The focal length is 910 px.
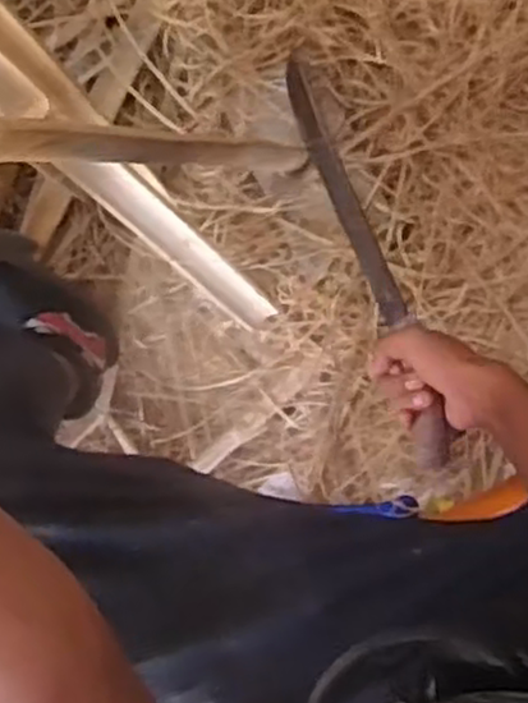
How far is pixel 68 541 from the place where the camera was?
0.515 m

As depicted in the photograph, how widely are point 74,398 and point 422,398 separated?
1.004 feet

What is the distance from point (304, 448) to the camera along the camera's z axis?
947 mm

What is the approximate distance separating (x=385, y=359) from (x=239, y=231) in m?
0.218

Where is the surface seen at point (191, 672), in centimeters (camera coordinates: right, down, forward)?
(-4.3, 19.1, 53.3)

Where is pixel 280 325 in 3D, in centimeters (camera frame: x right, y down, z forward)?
(1.6, -2.6, 91.8)

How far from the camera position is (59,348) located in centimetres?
79.1

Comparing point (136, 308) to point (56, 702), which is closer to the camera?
point (56, 702)

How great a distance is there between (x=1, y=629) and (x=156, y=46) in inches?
26.59

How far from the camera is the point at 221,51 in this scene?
879 mm

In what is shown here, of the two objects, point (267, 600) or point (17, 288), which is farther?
point (17, 288)

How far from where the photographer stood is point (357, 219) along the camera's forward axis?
32.44 inches

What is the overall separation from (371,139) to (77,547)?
19.87 inches

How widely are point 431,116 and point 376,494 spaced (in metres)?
0.374

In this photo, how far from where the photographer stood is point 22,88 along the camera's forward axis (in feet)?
2.128

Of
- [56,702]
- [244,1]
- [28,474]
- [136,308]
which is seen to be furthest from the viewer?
[136,308]

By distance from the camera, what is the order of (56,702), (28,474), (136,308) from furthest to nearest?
(136,308)
(28,474)
(56,702)

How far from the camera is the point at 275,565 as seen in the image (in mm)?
565

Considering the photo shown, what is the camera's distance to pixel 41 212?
91.9 cm

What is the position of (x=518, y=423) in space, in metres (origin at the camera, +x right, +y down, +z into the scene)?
(0.184, 0.052, 0.662)

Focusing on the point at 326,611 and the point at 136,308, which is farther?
the point at 136,308

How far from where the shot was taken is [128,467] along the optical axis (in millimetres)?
562

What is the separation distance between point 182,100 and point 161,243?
0.625ft
